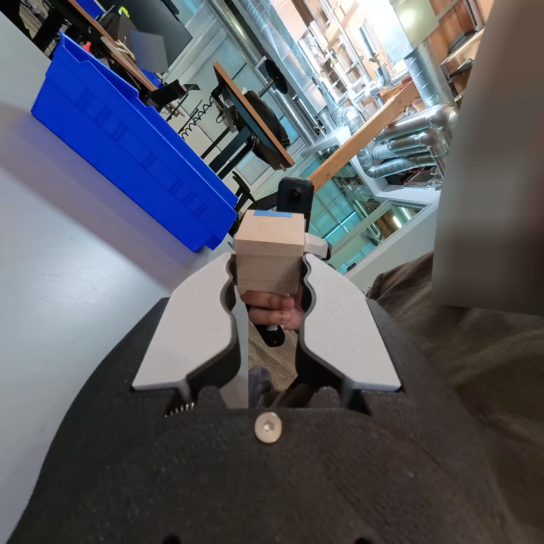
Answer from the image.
Looking through the camera, the grey table near (59, 265) is about 18 centimetres away.
From where the picture was taken, the cube near (267, 273) is about 14 centimetres away.
The vector from the grey table near (59, 265) to the spot at pixel (0, 98) has a length of 26 centimetres.
The depth at the blue bin near (126, 141) is 31 centimetres.
Of the spot at pixel (124, 100) and the spot at pixel (45, 207), the more distant from the viewpoint is the spot at pixel (124, 100).
The distance from the camera to the spot at pixel (0, 98) is 26 centimetres.
The estimated depth of the spot at pixel (124, 49) from the camera is 274 centimetres.
The distance of the cube near (267, 273) from the blue bin near (126, 141) is about 31 centimetres.
